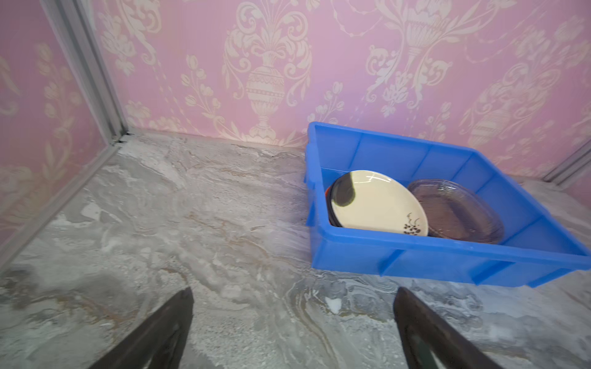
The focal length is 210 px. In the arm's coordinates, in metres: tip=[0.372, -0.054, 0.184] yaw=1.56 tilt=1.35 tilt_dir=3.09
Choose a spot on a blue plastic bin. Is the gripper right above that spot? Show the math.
Blue plastic bin: pixel (538, 251)
Going straight down, the gripper lands: below the image
Error right in the image ~ 0.315 m
Error up in the image ~ 0.099 m
Image right, in the arm's axes = (cos(yaw), sin(yaw)) = (cos(1.56), sin(1.56)) = (0.011, 1.000)
Image up, in the arm's axes = (-sin(yaw), cos(yaw)) = (-1.000, 0.011)
Move = error right * image right + error up * image up = 0.315 * (0.011, 1.000) + 0.099 * (-1.000, 0.011) = (-0.096, 0.316) m
New position = tip + move = (0.372, -0.054) + (-0.096, 0.316) = (0.276, 0.262) m
Length of the move = sqrt((-0.096)**2 + 0.316**2) = 0.330 m
Lined up (within 0.02 m)? 0.330 >= 0.02, so no
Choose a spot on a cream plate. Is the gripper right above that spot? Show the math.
Cream plate: pixel (374, 204)
Going straight down, the gripper lands: below the image
Error right in the image ~ 0.168 m
Error up in the image ~ 0.209 m
Image right, in the arm's axes = (cos(yaw), sin(yaw)) = (cos(1.56), sin(1.56)) = (0.011, 1.000)
Image up, in the arm's axes = (-sin(yaw), cos(yaw)) = (-1.000, 0.011)
Move = error right * image right + error up * image up = 0.168 * (0.011, 1.000) + 0.209 * (-1.000, 0.011) = (-0.207, 0.170) m
New position = tip + move = (0.372, -0.054) + (-0.207, 0.170) = (0.165, 0.116) m
Length of the move = sqrt((-0.207)**2 + 0.170**2) = 0.268 m
Lined up (within 0.02 m)? 0.268 >= 0.02, so no
